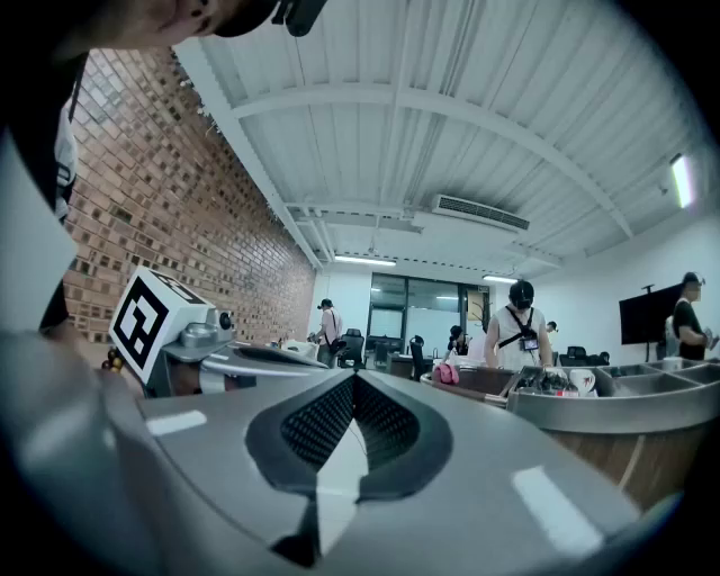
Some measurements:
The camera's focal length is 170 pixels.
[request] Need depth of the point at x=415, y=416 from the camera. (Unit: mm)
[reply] 58 millimeters.
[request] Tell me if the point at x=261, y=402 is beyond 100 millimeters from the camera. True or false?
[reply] False.
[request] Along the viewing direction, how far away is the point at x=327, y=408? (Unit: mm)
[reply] 77 millimeters.
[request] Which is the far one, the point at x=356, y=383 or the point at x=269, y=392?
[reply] The point at x=356, y=383.
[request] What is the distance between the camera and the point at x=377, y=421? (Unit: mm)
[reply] 81 millimeters.
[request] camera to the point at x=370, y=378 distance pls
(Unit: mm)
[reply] 96 millimeters.
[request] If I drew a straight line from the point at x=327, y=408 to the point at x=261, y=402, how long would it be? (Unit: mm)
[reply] 34 millimeters.
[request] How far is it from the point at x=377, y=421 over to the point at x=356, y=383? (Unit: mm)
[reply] 27 millimeters.
